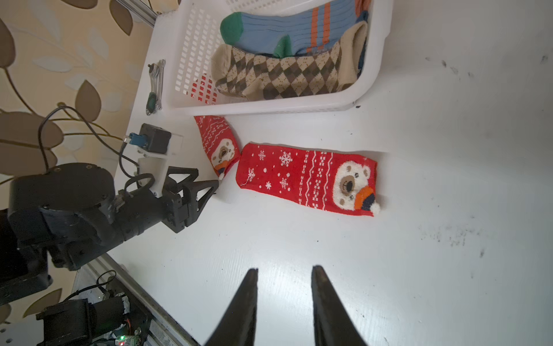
Input: Relative to the gripper, how far over to the left or right is the brown argyle sock, in cm? Number only. Count left as positive.
Output: +4.2
Input: What is the depth value of the white basket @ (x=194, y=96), in cm? Number only.
Output: 36.9
Input: Quick one: is the white basket leftward of the tool tip?
Output: Yep
